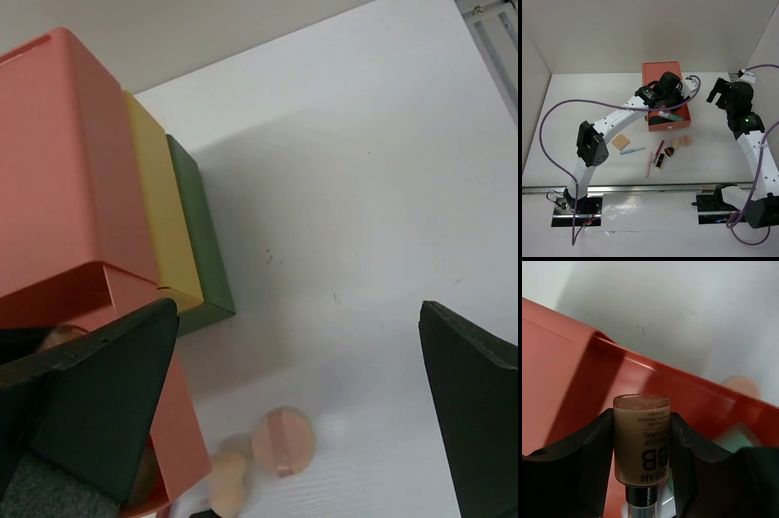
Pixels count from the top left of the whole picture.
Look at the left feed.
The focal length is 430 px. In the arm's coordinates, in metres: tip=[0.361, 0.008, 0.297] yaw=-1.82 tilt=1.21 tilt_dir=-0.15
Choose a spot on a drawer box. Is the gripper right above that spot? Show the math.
Drawer box: at (44, 185)
Going straight down, the gripper lands at: (383, 367)
Offset right in the picture ≈ -0.194 m
Offset up in the picture ≈ 0.103 m
Picture right, in the arm's axes = (cos(yaw), sin(yaw)) = (cos(-1.82), sin(-1.82)) = (-0.247, -0.969)
Picture up, in the arm's axes = (-sin(yaw), cos(yaw)) = (0.969, -0.247)
Move = offset right · picture right + offset up · picture up = -0.194 · (-0.247, -0.969) + 0.103 · (0.969, -0.247) = (0.148, 0.163) m
New position = tip + move = (0.361, 0.008) + (0.148, 0.163) = (0.509, 0.171) m
Length of the move = √(0.148² + 0.163²) = 0.220 m
Lined up (within 0.02 m)? 0.220 ≥ 0.02, so no
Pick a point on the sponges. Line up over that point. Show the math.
Sponges: at (282, 439)
Going straight down, the gripper lands at: (383, 367)
Offset right in the picture ≈ -0.097 m
Offset up in the picture ≈ -0.066 m
Picture right, in the arm's axes = (cos(yaw), sin(yaw)) = (cos(-1.82), sin(-1.82)) = (-0.247, -0.969)
Picture up, in the arm's axes = (-sin(yaw), cos(yaw)) = (0.969, -0.247)
Move = offset right · picture right + offset up · picture up = -0.097 · (-0.247, -0.969) + (-0.066) · (0.969, -0.247) = (-0.040, 0.110) m
New position = tip + move = (0.361, 0.008) + (-0.040, 0.110) = (0.321, 0.118) m
Length of the move = √((-0.040)² + 0.110²) = 0.117 m
Lined up to begin with (within 0.02 m)? 0.117 ≥ 0.02, so no
